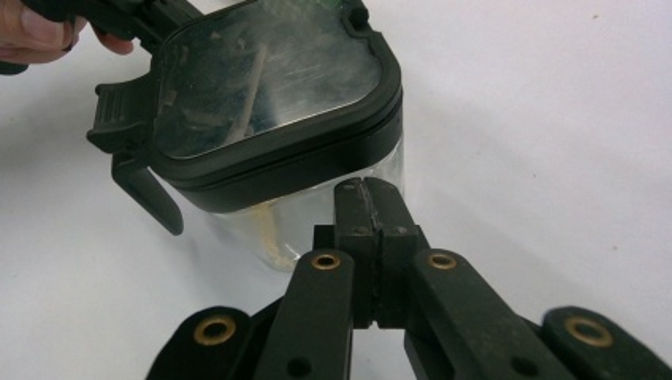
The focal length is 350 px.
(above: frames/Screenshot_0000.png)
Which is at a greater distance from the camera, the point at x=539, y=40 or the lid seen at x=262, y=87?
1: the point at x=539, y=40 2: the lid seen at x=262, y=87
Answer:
1
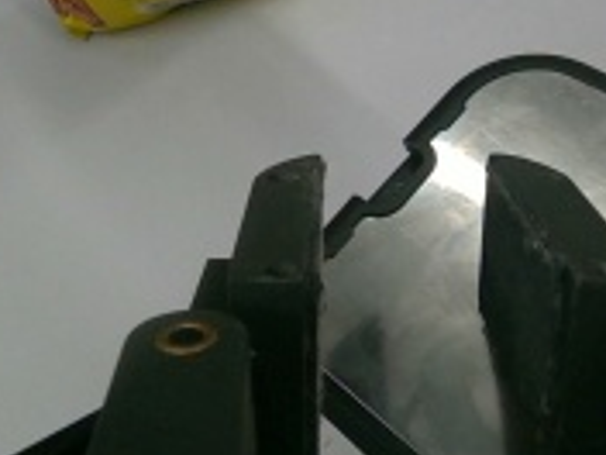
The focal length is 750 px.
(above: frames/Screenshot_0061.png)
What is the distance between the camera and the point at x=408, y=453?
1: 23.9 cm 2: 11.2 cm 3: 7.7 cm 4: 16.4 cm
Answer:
2
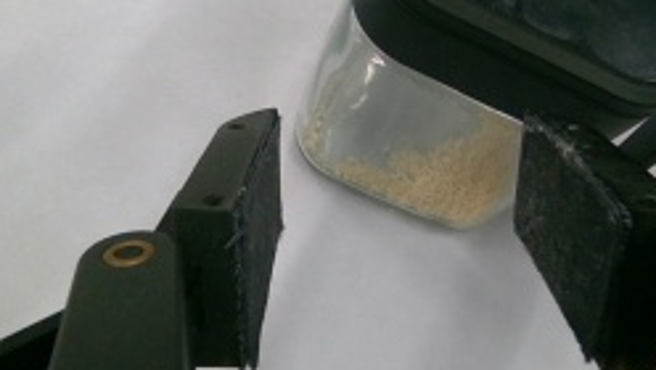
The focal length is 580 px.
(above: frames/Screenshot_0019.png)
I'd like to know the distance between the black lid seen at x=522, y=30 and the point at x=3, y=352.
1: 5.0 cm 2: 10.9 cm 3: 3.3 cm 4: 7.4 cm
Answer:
2
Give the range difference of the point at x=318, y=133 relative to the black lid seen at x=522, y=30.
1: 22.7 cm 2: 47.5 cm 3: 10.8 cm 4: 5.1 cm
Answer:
4
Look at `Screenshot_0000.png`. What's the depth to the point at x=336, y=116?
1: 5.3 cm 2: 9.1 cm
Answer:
2
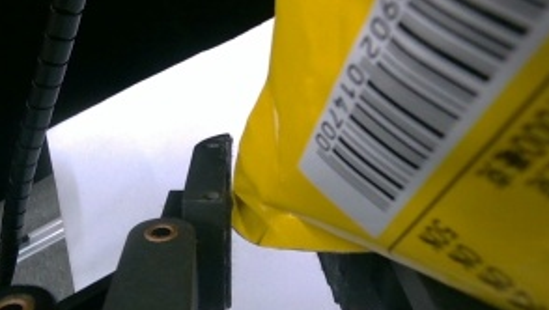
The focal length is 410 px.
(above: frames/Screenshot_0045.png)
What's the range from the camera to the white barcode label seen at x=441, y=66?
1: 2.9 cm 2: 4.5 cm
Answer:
2
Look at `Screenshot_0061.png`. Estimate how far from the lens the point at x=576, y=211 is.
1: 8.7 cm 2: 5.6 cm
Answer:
1
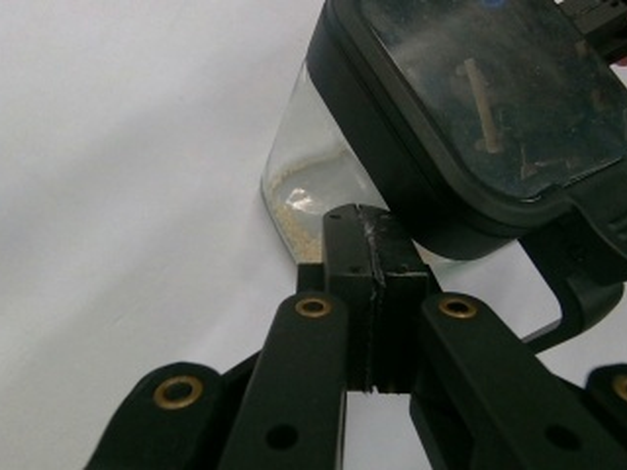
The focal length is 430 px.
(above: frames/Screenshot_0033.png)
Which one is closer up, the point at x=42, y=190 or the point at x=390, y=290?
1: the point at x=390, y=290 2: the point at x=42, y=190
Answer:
1
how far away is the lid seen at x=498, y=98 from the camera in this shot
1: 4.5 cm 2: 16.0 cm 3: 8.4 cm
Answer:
3
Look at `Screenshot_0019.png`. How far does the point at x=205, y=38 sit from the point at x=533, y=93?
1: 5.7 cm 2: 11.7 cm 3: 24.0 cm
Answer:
2
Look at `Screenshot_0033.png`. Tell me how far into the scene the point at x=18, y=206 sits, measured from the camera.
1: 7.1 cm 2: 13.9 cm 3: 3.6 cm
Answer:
2
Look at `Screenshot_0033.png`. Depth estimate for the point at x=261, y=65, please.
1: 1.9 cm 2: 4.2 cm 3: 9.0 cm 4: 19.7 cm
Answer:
4
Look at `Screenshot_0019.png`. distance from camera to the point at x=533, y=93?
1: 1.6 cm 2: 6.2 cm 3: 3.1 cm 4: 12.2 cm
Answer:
4
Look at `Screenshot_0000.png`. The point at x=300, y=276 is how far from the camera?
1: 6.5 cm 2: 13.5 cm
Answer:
1
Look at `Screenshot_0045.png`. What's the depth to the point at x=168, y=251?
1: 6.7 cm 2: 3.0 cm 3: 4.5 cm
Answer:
1
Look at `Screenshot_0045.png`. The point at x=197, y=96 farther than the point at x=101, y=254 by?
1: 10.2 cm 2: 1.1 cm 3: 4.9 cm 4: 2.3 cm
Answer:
1
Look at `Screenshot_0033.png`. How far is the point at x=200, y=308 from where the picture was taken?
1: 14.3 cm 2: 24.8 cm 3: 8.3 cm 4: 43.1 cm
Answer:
1
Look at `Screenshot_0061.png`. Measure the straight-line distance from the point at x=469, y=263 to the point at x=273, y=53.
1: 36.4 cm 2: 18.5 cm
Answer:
2
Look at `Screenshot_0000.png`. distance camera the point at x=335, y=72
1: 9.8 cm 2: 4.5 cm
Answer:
1
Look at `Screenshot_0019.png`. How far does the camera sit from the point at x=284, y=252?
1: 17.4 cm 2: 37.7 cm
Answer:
1
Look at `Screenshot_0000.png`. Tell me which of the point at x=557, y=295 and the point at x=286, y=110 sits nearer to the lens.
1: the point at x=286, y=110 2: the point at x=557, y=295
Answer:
1
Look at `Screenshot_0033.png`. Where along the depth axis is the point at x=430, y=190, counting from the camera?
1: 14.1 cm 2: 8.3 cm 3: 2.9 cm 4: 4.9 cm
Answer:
2
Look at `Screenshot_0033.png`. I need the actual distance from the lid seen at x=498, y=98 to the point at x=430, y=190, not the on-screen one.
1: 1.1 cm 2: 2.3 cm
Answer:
2
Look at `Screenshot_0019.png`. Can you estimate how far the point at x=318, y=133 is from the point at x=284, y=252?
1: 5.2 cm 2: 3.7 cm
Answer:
2
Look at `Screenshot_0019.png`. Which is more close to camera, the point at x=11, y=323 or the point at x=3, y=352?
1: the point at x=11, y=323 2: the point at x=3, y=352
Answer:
2
